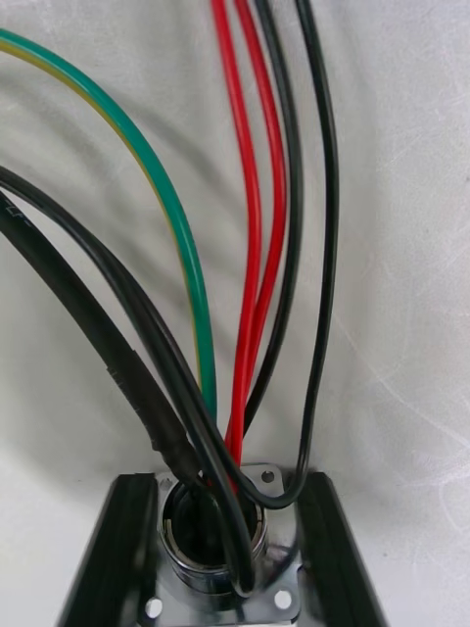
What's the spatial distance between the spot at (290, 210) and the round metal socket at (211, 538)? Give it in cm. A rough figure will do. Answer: ~7 cm.
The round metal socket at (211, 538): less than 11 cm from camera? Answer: Yep.
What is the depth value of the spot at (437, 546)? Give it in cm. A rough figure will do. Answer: ~9 cm.
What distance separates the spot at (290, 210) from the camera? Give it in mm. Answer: ~67 mm.
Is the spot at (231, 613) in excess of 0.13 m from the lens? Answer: Nope.
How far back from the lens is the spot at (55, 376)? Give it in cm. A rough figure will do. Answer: ~8 cm.
